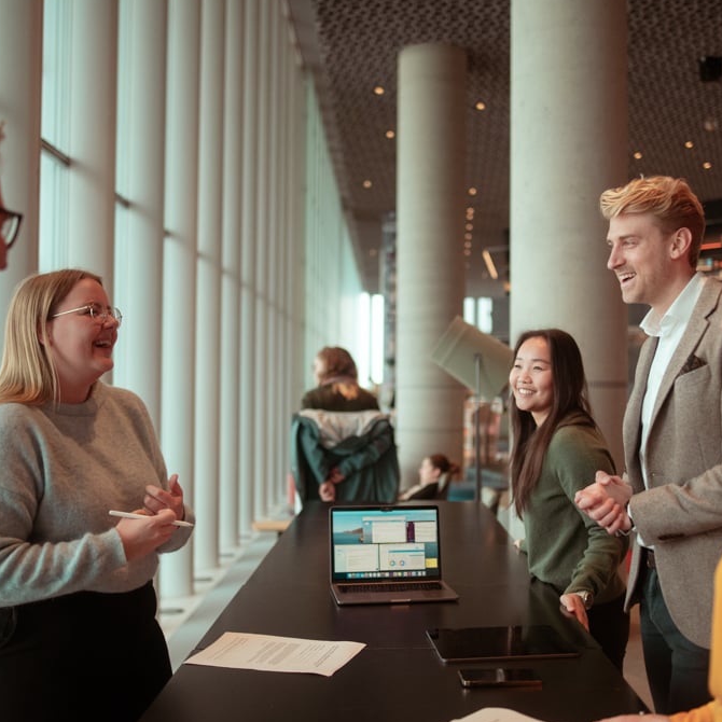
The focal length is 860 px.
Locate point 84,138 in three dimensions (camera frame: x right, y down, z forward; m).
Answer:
(-1.27, -1.02, 4.02)

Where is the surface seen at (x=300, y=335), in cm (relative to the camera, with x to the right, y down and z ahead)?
(-93, -38, 1313)

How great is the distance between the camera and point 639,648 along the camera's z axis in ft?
15.4

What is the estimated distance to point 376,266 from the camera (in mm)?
31359

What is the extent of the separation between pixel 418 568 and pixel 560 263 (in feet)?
9.43

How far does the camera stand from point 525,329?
508 cm

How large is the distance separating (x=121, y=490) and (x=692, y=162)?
581 inches

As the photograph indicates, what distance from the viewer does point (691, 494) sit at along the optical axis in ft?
5.71

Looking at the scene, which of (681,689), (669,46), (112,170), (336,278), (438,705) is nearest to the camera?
(438,705)

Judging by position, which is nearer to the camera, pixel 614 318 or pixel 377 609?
pixel 377 609

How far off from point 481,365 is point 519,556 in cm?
339

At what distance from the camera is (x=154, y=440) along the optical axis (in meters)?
2.25

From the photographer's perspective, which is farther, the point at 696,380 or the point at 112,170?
the point at 112,170

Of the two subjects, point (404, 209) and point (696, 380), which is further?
point (404, 209)

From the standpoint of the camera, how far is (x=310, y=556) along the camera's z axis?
2887mm

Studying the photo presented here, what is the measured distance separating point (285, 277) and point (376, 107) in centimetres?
336

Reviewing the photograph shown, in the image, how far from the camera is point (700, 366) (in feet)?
6.00

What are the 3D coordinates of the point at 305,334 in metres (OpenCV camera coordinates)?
(-0.92, -0.44, 14.28)

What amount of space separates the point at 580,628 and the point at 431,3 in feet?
27.4

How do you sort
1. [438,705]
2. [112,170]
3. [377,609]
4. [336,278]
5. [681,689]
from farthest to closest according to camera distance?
[336,278], [112,170], [377,609], [681,689], [438,705]

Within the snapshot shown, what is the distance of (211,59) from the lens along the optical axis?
670cm

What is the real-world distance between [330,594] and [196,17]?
189 inches

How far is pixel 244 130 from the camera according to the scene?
26.3ft
